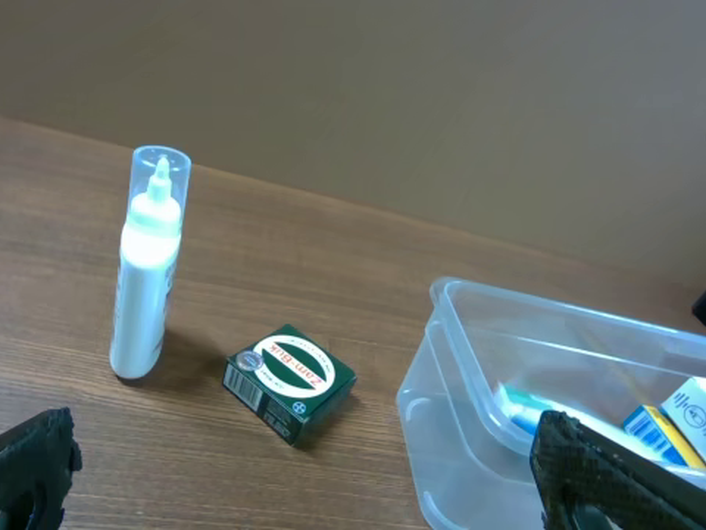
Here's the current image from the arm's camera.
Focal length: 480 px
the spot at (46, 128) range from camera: 53 cm.
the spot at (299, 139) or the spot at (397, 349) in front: The spot at (397, 349).
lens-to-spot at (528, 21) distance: 54 cm.
